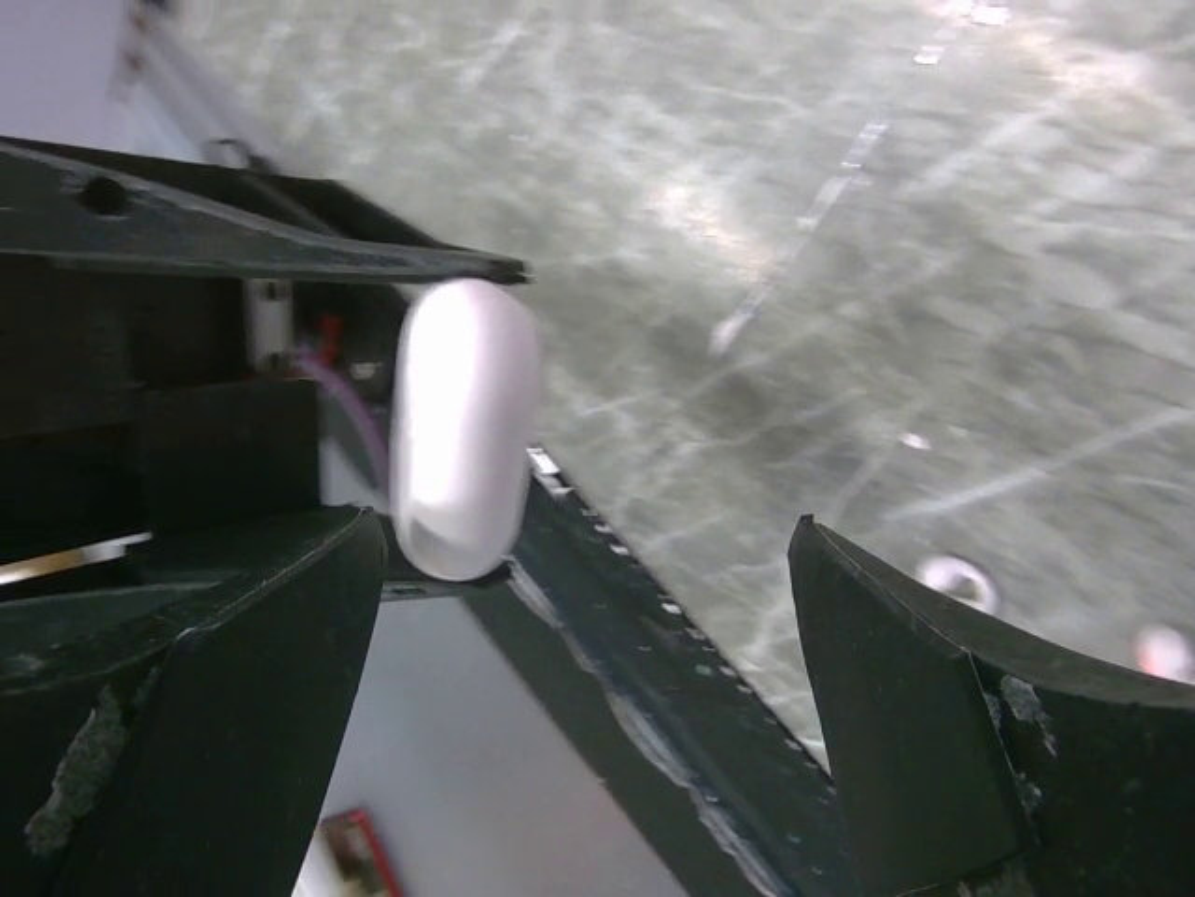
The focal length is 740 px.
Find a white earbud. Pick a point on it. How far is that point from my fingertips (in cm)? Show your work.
Where the fingertips would meet: pixel (584, 536), depth ≈ 14.9 cm
White earbud: pixel (467, 387), depth ≈ 14.2 cm
Ahead = object depth − fingertip depth = 14.2 − 14.9 = -0.7 cm
Right of the fingertips ≈ -2.2 cm
Down from the fingertips ≈ -2.9 cm
Total distance = √(ahead² + right² + down²) = √((-0.7)² + (-2.2)² + (-2.9)²) = 3.7 cm
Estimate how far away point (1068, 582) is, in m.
0.249
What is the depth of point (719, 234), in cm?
30.5
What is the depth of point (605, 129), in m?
0.330
